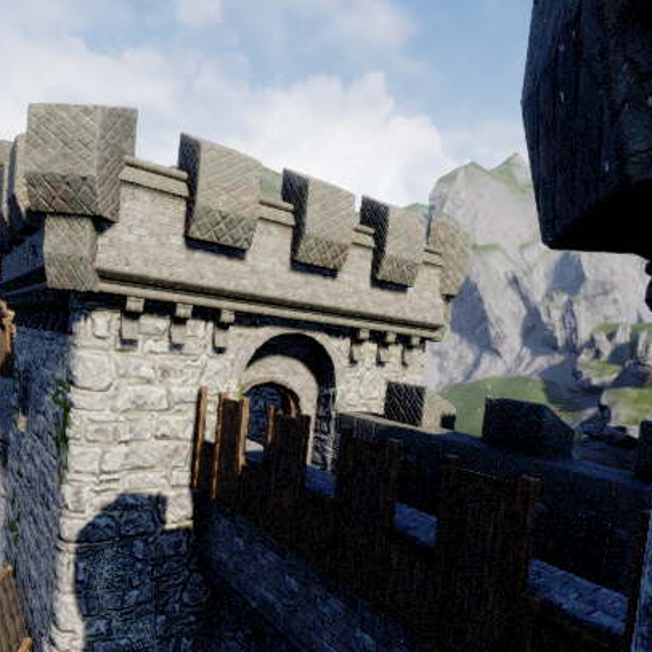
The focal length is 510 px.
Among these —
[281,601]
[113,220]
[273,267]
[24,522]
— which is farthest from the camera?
[24,522]

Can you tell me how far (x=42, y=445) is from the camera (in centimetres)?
1211

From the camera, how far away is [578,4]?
1.77 meters

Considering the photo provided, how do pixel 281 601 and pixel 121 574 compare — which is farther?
pixel 121 574

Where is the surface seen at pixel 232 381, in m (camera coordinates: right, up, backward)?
(-2.17, -1.34, -11.77)

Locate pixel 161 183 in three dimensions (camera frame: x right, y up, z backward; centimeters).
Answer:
(-320, 268, -1033)

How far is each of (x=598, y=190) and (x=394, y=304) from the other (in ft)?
41.0

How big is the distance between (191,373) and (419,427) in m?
5.38

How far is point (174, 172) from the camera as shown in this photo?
1056cm

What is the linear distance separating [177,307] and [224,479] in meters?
3.65

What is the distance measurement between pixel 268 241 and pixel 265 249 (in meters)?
0.20

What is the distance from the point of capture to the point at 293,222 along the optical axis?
12.1 meters

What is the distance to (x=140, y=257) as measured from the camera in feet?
33.3

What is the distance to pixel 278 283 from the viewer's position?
39.4 ft

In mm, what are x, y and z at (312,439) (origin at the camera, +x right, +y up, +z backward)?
(-392, -3239, -14144)

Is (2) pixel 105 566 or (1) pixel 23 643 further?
(1) pixel 23 643

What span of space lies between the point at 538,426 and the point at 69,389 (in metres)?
9.19

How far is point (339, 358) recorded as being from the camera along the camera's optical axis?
44.8 feet

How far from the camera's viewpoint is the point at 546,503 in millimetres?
8648

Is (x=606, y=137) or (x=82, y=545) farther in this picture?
(x=82, y=545)

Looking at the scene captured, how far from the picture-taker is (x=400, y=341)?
1511cm

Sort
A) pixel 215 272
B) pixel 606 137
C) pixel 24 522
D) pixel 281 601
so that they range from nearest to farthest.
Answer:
pixel 606 137
pixel 281 601
pixel 215 272
pixel 24 522

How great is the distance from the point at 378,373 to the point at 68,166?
29.5 feet
